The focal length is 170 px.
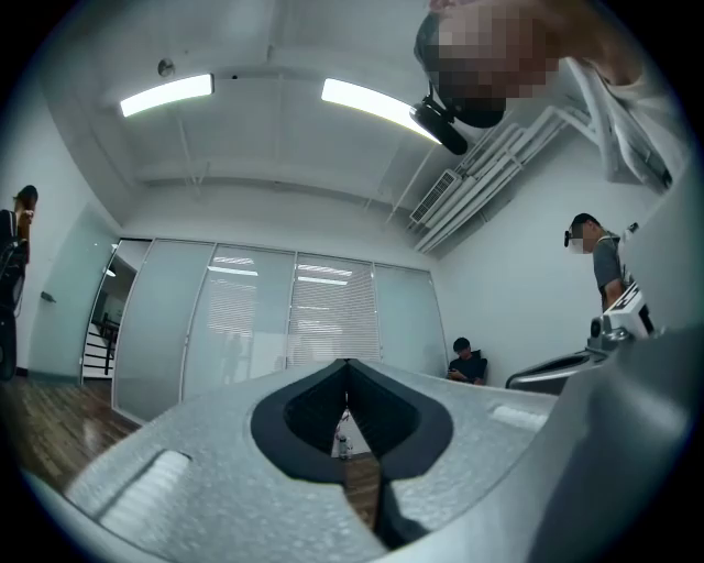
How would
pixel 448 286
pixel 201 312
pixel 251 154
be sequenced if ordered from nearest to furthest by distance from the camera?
pixel 201 312
pixel 251 154
pixel 448 286

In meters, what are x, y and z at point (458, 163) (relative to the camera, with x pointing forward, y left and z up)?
(2.012, -1.653, 1.820)

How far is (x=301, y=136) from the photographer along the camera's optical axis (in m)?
1.736

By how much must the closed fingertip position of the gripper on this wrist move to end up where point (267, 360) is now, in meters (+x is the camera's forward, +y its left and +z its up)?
(1.399, 0.875, -0.777)

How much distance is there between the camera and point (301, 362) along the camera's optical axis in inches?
63.54

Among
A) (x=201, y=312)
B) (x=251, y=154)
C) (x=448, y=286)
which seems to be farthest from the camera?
(x=448, y=286)

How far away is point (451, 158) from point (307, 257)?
8.580 ft

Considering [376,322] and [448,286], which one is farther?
[448,286]

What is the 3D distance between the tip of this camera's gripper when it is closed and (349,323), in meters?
1.914

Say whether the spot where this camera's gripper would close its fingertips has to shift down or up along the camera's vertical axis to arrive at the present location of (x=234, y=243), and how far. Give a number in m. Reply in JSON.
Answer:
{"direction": "up", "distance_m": 0.527}

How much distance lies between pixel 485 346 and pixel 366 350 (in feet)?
5.431

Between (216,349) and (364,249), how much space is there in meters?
2.308

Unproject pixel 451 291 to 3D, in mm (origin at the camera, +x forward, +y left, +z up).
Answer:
(2536, -1666, -204)

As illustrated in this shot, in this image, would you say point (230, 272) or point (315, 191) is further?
point (315, 191)

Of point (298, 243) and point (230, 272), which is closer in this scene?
point (230, 272)

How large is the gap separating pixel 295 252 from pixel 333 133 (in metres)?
1.661

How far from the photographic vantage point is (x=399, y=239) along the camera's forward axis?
286.6cm

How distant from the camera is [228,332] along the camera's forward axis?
58.14 inches

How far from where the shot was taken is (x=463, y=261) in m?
2.413

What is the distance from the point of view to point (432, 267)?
282.8 centimetres

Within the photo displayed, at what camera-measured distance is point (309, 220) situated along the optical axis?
244.1 cm

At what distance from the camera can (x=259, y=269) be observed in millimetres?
1887

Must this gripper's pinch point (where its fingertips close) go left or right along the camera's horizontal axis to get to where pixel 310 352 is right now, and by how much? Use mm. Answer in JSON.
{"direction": "left", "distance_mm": 455}

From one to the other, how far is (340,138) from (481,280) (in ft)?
9.156

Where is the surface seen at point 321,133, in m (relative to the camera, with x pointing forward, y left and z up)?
(1.723, 0.391, 1.899)

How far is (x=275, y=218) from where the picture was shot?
89.33 inches

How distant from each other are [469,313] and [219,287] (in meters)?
3.364
